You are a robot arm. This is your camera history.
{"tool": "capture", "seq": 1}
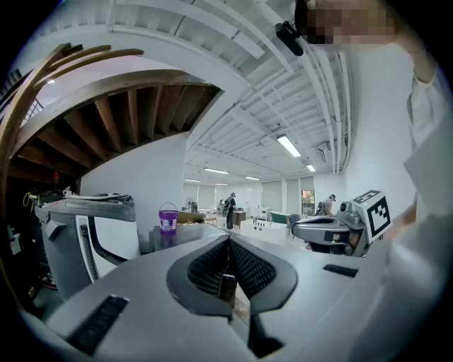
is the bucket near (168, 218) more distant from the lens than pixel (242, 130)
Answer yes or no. no
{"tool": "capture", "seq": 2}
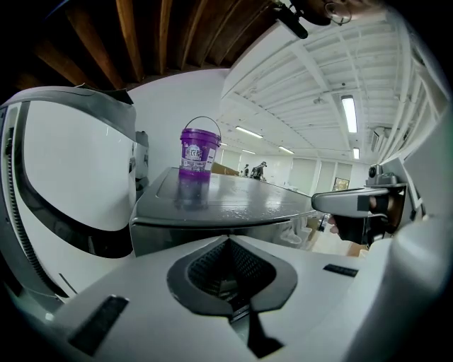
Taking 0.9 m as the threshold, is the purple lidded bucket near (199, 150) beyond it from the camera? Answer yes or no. no
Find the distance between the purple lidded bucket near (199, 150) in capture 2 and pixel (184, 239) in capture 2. 0.32 m
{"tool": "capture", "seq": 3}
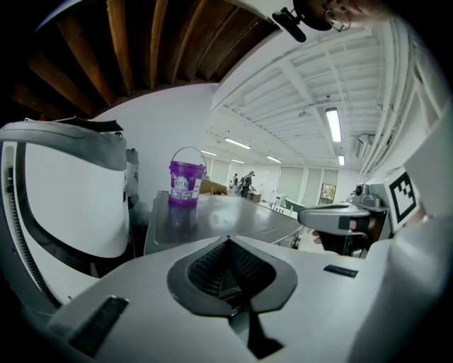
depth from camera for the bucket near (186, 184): 0.41 m
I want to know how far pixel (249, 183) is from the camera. 4.39 m
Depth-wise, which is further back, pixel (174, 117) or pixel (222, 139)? pixel (222, 139)
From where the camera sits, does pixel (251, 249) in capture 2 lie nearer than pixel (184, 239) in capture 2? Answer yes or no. yes
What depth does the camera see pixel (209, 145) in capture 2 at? 0.38 m
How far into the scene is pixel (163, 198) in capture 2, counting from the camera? 0.13 m
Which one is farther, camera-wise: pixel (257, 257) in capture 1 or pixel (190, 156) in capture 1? pixel (190, 156) in capture 1
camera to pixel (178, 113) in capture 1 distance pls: 1.44 m
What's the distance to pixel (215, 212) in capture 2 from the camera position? 0.13 m
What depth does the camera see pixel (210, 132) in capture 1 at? 2.33 m
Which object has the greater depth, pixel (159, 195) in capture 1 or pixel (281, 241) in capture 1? pixel (281, 241) in capture 1
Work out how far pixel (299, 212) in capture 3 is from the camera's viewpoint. 0.15 m
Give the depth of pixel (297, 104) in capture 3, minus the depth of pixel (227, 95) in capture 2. -0.32 m
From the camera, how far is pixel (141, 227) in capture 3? 1.09 m
